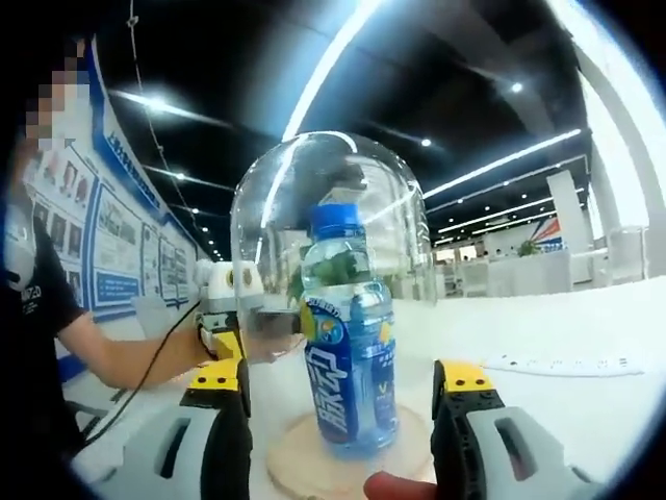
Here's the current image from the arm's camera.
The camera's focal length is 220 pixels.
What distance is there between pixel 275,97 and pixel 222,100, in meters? approximately 0.616 meters
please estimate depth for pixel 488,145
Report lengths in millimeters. approximately 2632 millimeters
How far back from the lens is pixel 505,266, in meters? approximately 0.850 meters
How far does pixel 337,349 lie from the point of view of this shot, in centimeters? approximately 12.8 centimeters
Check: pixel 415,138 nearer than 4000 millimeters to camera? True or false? true
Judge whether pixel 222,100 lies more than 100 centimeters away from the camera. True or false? true
